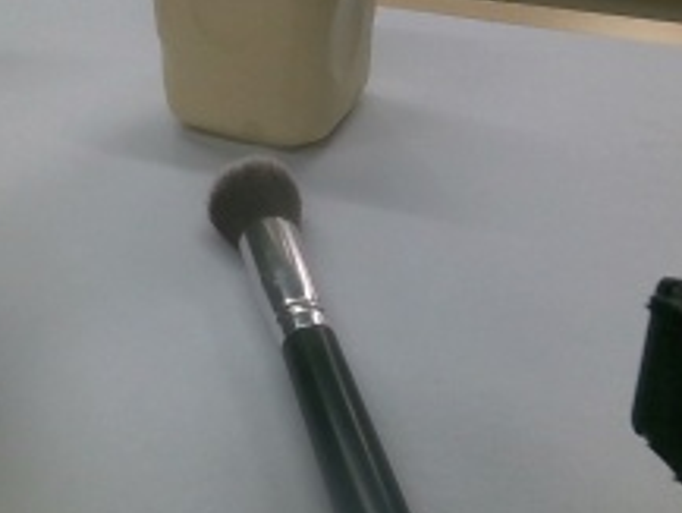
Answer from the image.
Tell me the distance from the viewpoint to pixel (523, 350). (Unit: centimeters)
21.8
From this vantage point, how far off is pixel (322, 80)? (Unit: centimeters)
28.2
Pixel (205, 67) is further than pixel (130, 398) by how much? (Unit: centimeters)
9.0
What distance separates pixel (174, 152) from the camera? (Unit: centimeters)
29.9
Tell me the distance from the viewpoint to pixel (174, 45). (Unit: centimeters)
28.2
How far is pixel (322, 80) away from pixel (523, 350)? (Unit: centimeters)
13.5
